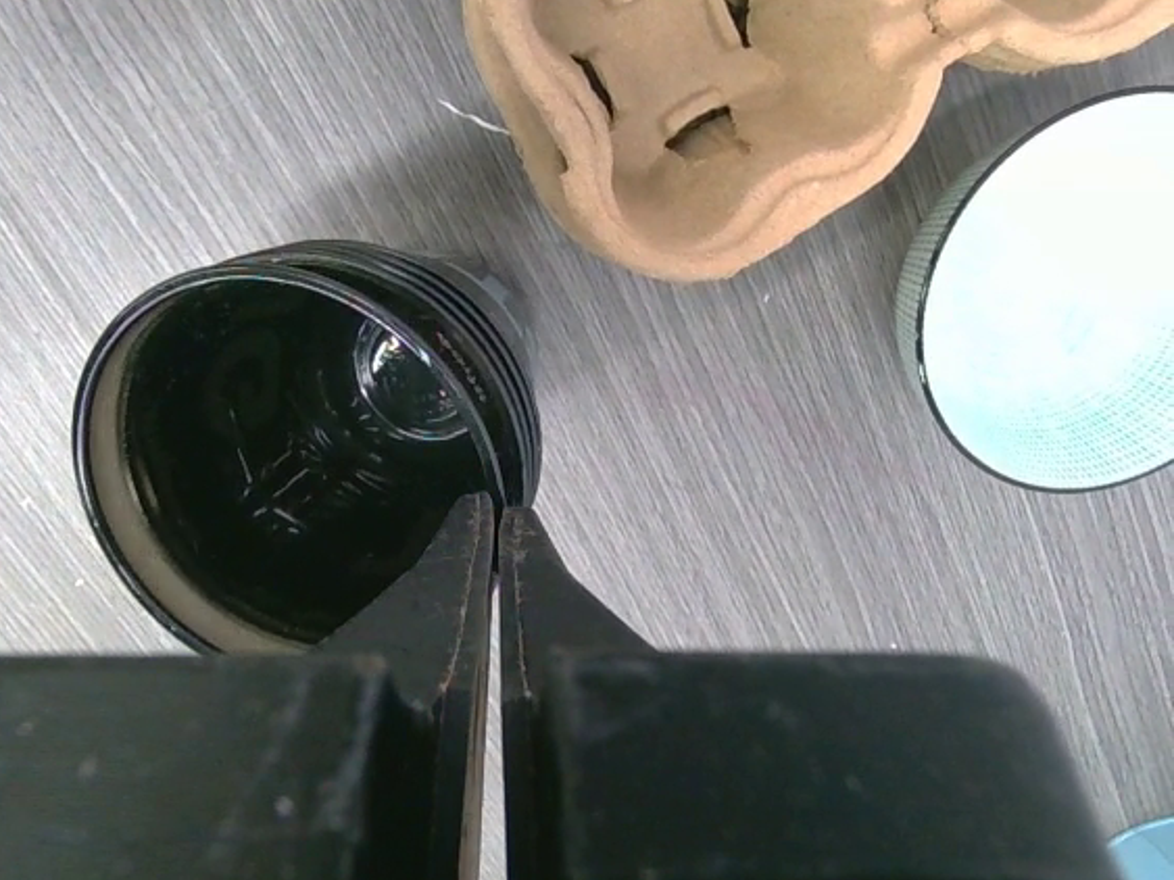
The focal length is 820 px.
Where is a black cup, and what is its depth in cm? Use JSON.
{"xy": [290, 407], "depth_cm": 20.4}
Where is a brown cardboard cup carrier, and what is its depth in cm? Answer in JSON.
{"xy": [707, 84], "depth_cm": 22.9}
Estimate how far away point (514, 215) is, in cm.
26.4
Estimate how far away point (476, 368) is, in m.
0.155
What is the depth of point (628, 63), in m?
0.222
